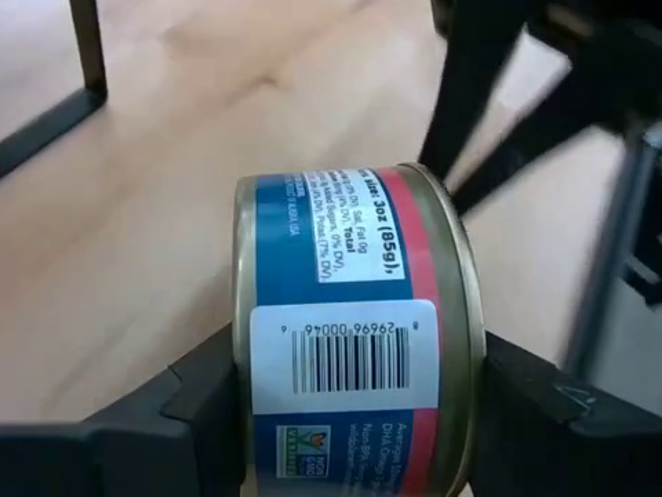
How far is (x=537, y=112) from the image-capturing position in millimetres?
122

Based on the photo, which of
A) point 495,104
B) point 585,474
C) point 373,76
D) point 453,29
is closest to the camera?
point 585,474

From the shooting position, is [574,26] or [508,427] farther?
[574,26]

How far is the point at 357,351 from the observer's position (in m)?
0.08

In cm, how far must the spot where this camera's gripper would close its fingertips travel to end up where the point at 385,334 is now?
3.2

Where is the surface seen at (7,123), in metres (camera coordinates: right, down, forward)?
(-0.118, -0.045, 0.155)

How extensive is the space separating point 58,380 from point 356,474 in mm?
99

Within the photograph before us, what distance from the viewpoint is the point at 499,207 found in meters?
0.23

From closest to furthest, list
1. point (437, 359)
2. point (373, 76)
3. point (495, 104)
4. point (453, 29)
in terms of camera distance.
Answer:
point (437, 359), point (453, 29), point (373, 76), point (495, 104)

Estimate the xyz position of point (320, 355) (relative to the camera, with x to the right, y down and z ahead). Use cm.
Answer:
(-0.2, 1.9, 7.8)

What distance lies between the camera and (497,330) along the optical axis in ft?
0.65

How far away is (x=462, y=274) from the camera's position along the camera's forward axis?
0.08 m

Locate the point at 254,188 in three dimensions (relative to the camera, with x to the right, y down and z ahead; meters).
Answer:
(-0.016, -0.013, 0.093)

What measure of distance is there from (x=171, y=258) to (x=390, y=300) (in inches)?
4.07

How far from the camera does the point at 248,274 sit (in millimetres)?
82

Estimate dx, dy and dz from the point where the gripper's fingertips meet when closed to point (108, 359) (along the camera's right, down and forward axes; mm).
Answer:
(-74, 15, 26)

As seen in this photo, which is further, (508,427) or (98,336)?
(98,336)

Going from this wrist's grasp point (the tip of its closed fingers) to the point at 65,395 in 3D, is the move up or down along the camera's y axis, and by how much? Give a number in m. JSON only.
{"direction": "down", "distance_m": 0.024}

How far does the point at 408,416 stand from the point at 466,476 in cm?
2.0

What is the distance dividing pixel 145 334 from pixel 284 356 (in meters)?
0.08

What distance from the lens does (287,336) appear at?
0.08 m

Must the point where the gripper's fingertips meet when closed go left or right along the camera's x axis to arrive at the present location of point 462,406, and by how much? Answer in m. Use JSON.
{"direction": "right", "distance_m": 0.019}

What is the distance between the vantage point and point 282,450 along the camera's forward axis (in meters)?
0.08

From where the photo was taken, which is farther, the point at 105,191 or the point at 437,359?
the point at 105,191

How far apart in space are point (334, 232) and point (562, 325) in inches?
6.80

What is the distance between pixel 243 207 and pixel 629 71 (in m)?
0.10

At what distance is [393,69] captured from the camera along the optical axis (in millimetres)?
246
